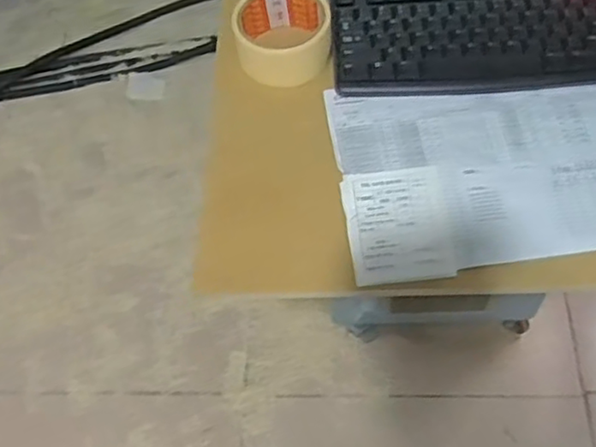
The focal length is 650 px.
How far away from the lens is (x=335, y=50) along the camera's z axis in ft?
2.08

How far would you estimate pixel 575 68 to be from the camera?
23.56 inches

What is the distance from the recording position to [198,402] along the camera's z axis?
1.58 m

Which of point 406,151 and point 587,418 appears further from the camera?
point 587,418

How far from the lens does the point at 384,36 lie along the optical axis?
0.64m

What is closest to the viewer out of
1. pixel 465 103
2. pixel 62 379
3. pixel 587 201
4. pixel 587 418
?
pixel 587 201

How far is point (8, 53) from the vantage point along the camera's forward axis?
2353 mm

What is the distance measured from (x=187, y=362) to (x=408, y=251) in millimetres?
1210

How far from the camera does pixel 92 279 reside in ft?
5.81

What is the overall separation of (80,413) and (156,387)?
0.620ft

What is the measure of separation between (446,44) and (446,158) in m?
0.12

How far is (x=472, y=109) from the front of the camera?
0.60 m

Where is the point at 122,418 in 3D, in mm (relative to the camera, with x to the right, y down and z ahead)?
(-422, 472, 1578)

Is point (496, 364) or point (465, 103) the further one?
point (496, 364)

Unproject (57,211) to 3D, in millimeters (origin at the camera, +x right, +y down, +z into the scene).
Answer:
(-684, -32, 1905)

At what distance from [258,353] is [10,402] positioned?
0.62m

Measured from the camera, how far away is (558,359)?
1.57 metres

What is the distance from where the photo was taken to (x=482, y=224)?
54.9cm

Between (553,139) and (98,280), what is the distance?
56.17 inches

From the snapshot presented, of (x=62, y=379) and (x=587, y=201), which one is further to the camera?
(x=62, y=379)

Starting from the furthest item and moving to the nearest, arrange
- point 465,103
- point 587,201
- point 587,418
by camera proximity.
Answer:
point 587,418 → point 465,103 → point 587,201

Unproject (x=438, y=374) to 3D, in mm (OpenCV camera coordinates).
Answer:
(381, 409, 1732)

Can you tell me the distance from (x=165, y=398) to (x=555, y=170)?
1.26 metres
